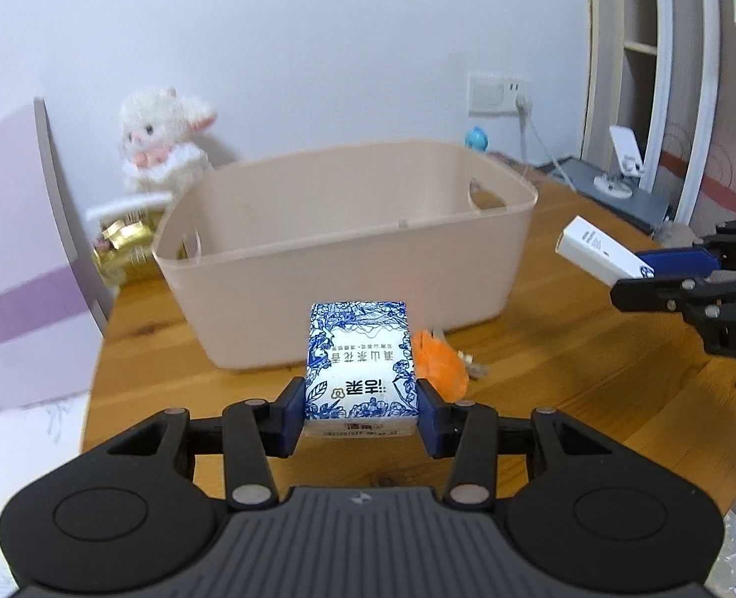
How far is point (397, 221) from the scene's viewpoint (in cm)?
44.9

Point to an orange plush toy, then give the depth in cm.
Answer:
(438, 366), 25.9 cm

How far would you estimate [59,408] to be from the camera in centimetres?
54.2

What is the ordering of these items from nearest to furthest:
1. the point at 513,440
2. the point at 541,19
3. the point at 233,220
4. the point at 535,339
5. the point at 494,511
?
1. the point at 494,511
2. the point at 513,440
3. the point at 535,339
4. the point at 233,220
5. the point at 541,19

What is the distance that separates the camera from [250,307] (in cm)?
24.5

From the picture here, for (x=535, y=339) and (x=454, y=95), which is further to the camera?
(x=454, y=95)

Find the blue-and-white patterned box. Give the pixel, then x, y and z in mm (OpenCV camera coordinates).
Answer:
[361, 366], at (-3, 28, 150)

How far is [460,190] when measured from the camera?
1.321 ft

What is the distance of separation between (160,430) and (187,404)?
21.7cm

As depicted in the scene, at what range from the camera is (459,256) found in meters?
0.256

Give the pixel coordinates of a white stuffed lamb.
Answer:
[162, 137]

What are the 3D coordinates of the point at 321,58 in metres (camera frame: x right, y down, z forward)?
(-0.078, -0.413, 0.540)

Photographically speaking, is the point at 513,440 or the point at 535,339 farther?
the point at 535,339

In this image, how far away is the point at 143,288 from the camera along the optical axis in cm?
41.2

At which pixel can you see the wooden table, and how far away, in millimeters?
[585, 366], 280 millimeters

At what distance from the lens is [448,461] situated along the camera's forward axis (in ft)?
0.749

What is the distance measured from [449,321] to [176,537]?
27.8 cm

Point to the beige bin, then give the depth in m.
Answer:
(341, 271), 0.239 m

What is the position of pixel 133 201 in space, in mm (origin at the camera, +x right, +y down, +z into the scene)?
(-289, -121, 382)

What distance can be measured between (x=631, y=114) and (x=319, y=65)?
0.881 metres

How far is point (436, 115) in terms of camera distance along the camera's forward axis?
26.46 inches

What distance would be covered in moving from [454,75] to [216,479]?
2.482 ft
